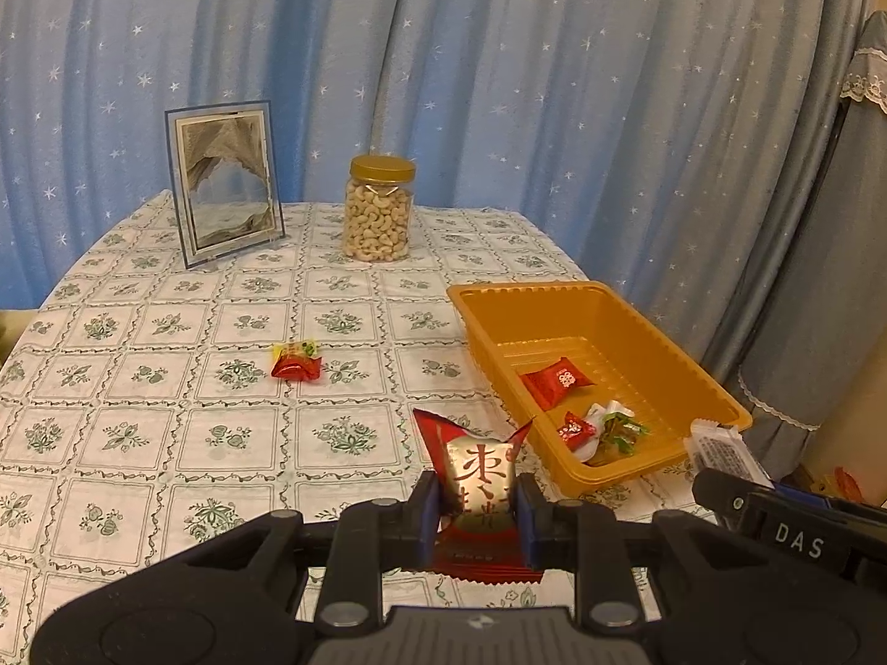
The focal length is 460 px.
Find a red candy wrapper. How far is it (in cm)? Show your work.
Location: (476, 468)
Edges: (473, 433), (483, 582)
Span in pixels = √((483 − 473)² + (582 − 433)²) = 149 px
Physical span ≈ 4.9 cm
Depth = focal length × physical span / span in pixels = 460 × 4.9 / 149 = 15.1 cm
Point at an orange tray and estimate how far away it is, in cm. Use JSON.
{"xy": [521, 326], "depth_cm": 52.4}
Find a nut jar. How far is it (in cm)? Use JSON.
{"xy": [380, 187], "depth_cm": 58.4}
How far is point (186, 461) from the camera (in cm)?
31.0
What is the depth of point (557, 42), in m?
0.737
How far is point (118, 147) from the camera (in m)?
0.630
